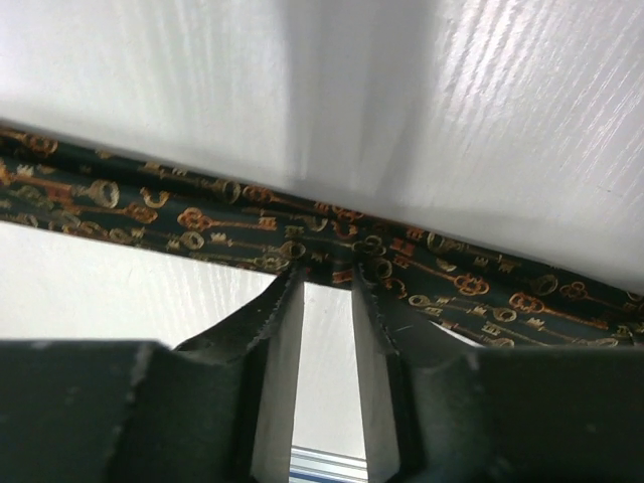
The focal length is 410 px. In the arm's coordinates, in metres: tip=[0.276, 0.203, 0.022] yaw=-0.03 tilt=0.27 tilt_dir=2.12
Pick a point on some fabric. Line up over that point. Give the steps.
Fabric: at (499, 299)
Where the gripper would land: (323, 261)
Error right in the image ~ 0.070 m
Error up in the image ~ -0.010 m
Image right, in the arm's axes = (cos(yaw), sin(yaw)) = (cos(-0.03), sin(-0.03)) = (1.000, -0.030)
Image up, in the arm's axes = (-sin(yaw), cos(yaw)) = (0.030, 1.000)
Move = error right * image right + error up * image up = 0.070 * (1.000, -0.030) + (-0.010) * (0.030, 1.000) = (0.070, -0.012) m
New position = tip + move = (0.276, 0.203) + (0.070, -0.012) = (0.346, 0.191) m
Distance to move = sqrt(0.070**2 + (-0.012)**2) = 0.071 m
Lined up already (within 0.02 m)? 0.071 >= 0.02, so no
